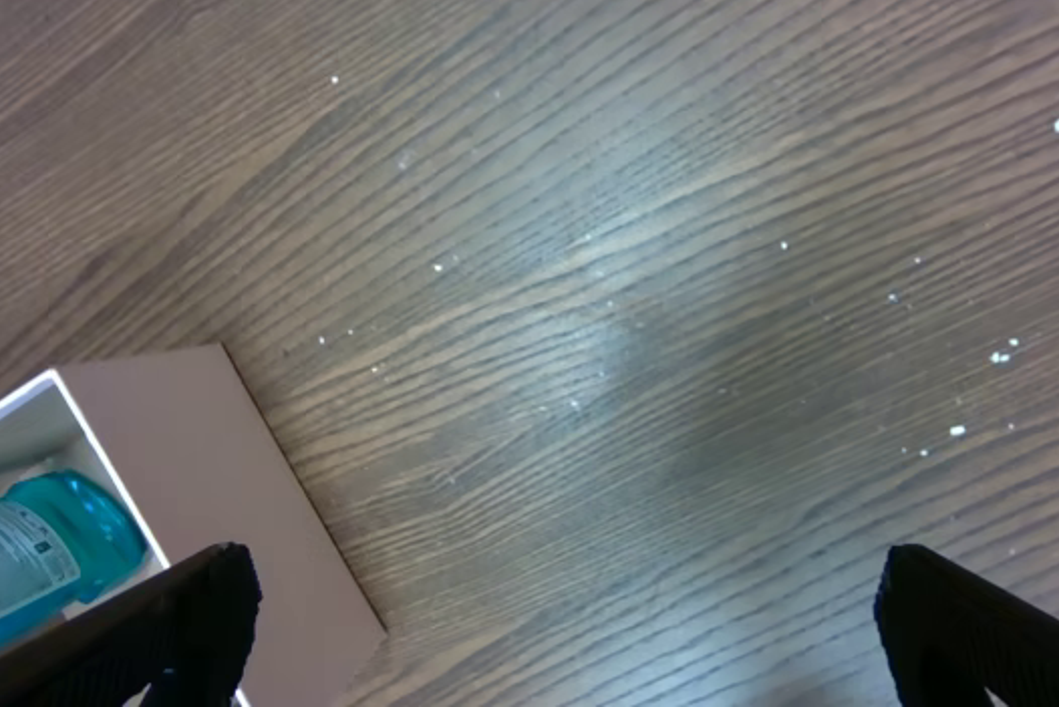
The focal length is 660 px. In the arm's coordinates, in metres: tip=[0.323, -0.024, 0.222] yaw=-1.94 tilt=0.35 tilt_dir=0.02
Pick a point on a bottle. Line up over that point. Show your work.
Bottle: at (29, 554)
Spot straight below the gripper: (626, 364)
Gap right in the picture ~ -0.293 m
Gap up in the picture ~ -0.095 m
Picture right, in the arm's axes = (cos(yaw), sin(yaw)) = (cos(-1.94), sin(-1.94)) = (-0.361, -0.933)
Picture up, in the arm's axes = (-sin(yaw), cos(yaw)) = (0.933, -0.361)
Move = gap right * picture right + gap up * picture up = -0.293 * (-0.361, -0.933) + (-0.095) * (0.933, -0.361) = (0.017, 0.308) m
New position = tip + move = (0.323, -0.024) + (0.017, 0.308) = (0.340, 0.284) m
Length of the move = sqrt(0.017**2 + 0.308**2) = 0.308 m
Already lined up (within 0.02 m)? 0.308 >= 0.02, so no
